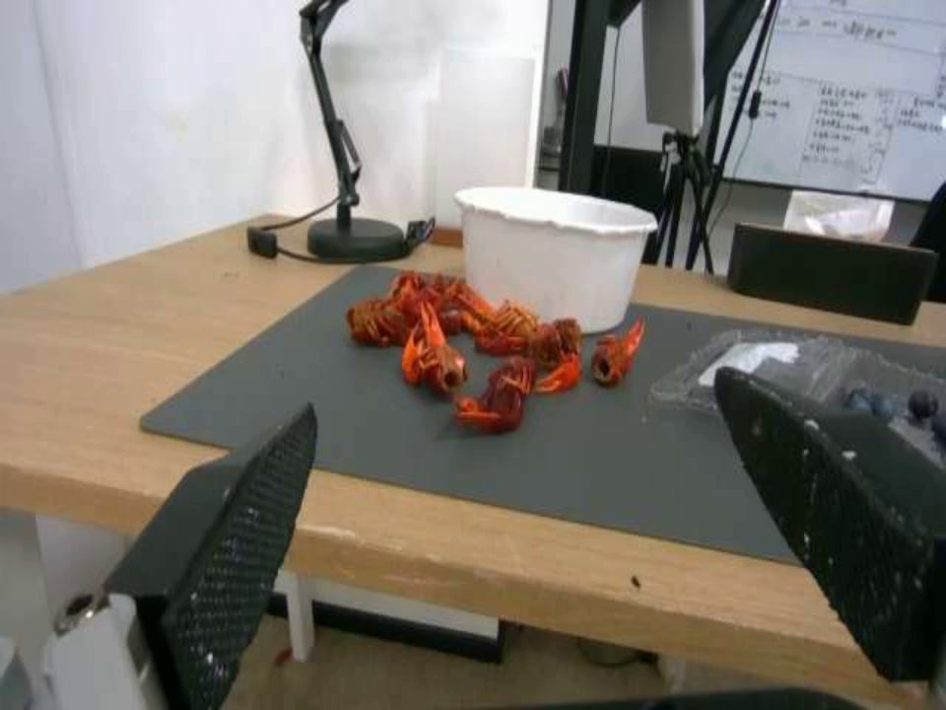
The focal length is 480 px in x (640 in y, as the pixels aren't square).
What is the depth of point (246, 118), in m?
0.840
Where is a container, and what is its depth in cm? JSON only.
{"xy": [557, 252], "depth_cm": 46.0}
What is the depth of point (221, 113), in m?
0.843
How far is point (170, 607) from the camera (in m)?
0.067
